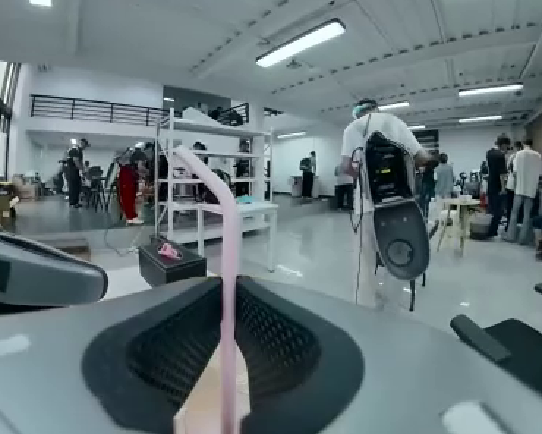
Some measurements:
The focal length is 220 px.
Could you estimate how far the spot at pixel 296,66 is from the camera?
The camera is 2.6 meters from the spot at pixel 296,66.
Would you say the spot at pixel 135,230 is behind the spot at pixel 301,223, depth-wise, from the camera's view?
No.
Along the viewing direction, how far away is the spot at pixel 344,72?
Its depth is about 3.4 meters.
